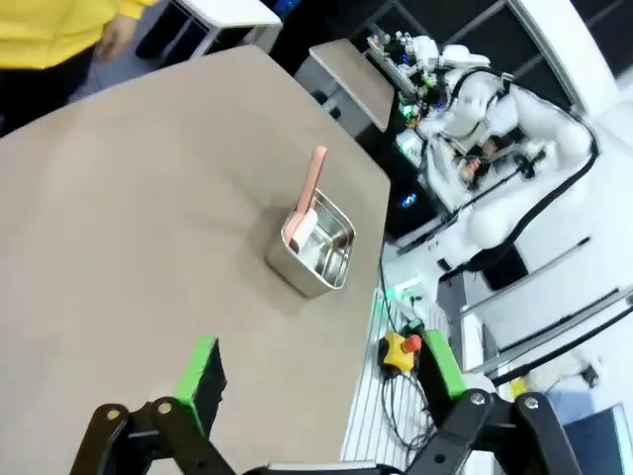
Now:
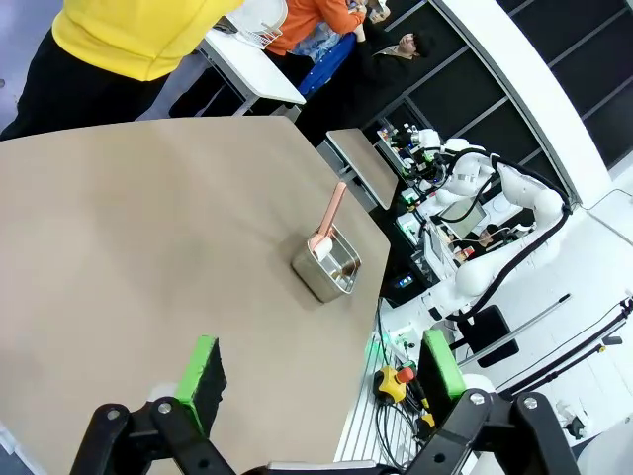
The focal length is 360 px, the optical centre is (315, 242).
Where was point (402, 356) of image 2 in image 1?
[408, 313]
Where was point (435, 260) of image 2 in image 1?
[440, 183]
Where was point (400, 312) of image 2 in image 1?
[405, 261]
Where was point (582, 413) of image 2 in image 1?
[596, 361]
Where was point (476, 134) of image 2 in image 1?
[474, 38]
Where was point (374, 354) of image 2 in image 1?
[377, 316]
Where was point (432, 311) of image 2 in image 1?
[441, 262]
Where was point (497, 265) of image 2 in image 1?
[514, 213]
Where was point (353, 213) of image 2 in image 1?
[343, 155]
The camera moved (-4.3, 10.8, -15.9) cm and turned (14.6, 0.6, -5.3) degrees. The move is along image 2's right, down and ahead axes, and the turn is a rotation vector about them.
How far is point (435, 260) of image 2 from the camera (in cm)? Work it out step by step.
In image 1: (440, 183)
Lens distortion: too large to triangulate
Depth by eye ≈ 228.8 cm
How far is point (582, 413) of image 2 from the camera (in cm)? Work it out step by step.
In image 1: (596, 361)
Lens distortion: too large to triangulate
Depth by eye ≈ 108.3 cm
